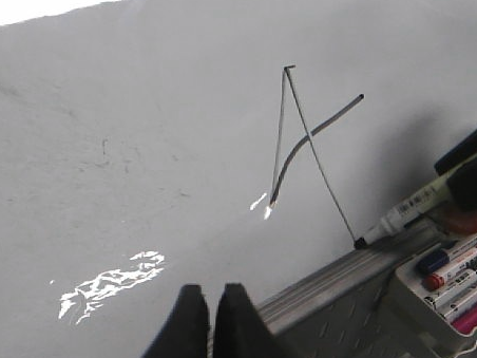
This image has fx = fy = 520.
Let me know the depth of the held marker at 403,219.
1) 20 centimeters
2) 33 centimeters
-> 2
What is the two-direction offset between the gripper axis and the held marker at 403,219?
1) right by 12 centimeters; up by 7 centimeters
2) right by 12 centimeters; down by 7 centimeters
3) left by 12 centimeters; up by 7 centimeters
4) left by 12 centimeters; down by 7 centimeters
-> 2
